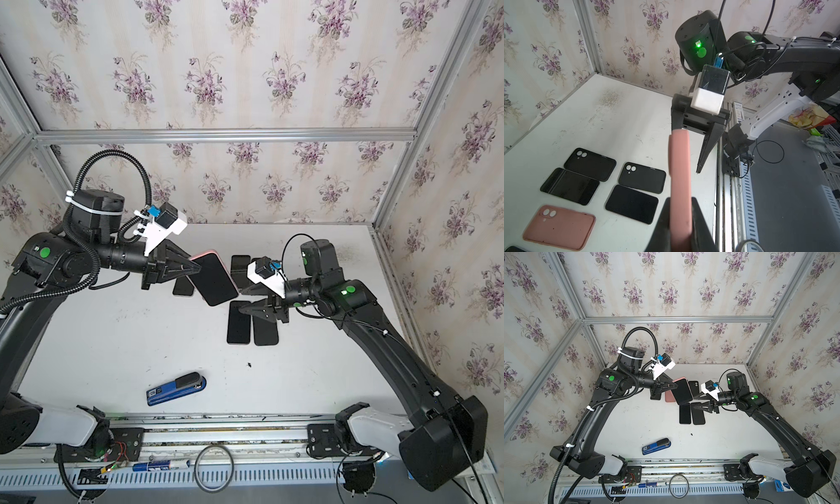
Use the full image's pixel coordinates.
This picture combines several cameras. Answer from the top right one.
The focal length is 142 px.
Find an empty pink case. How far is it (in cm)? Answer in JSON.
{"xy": [559, 227], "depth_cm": 37.6}
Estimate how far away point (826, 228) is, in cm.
50.9
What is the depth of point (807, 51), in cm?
26.9
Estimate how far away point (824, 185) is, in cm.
61.7
